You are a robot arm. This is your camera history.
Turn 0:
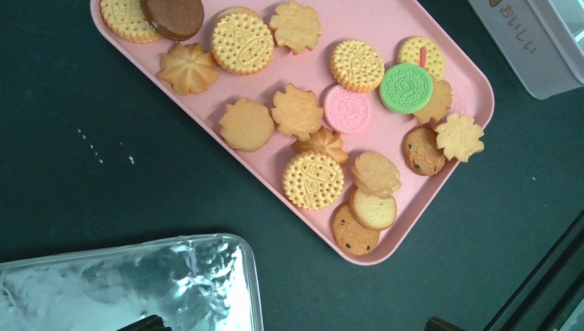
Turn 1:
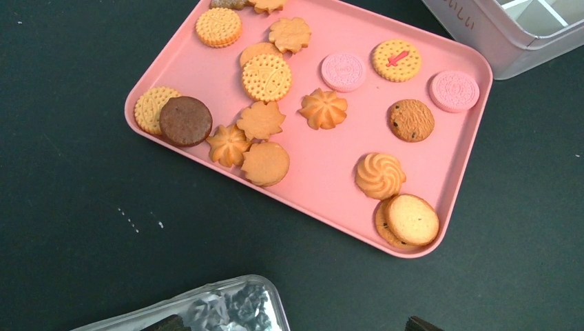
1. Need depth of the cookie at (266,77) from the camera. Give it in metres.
The cookie at (266,77) sits about 0.281 meters away.
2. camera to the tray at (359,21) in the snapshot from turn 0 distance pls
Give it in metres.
Depth: 0.270 meters.
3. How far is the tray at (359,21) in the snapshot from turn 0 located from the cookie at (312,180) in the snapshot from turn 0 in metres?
Close to 0.155 meters.
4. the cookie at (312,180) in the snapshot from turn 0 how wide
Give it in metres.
0.047 meters
